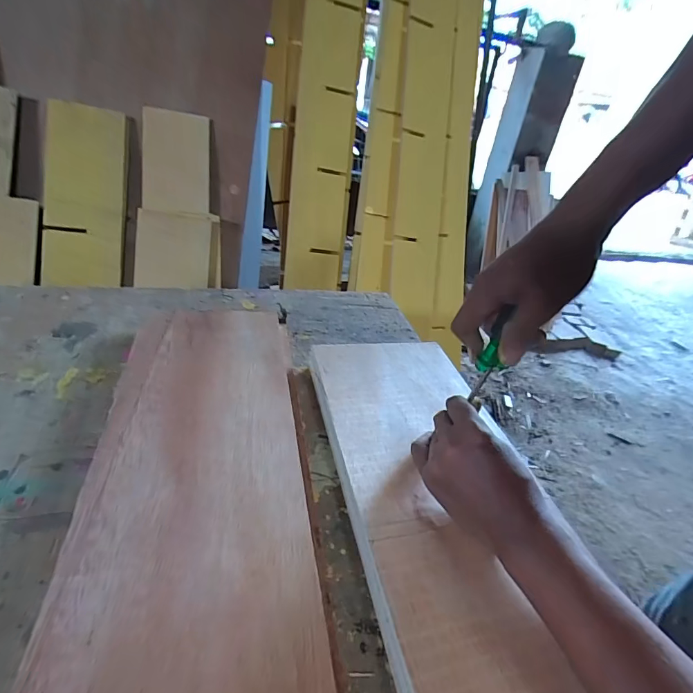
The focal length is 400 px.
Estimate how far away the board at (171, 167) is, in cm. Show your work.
Edge pixels: (175, 111), (175, 213)
Real span ≈ 32.7 cm
Span in the image = 213 − 111 = 102 px
Depth = focal length × real span / span in the image = 400 × 32.7 / 102 = 128.2 cm
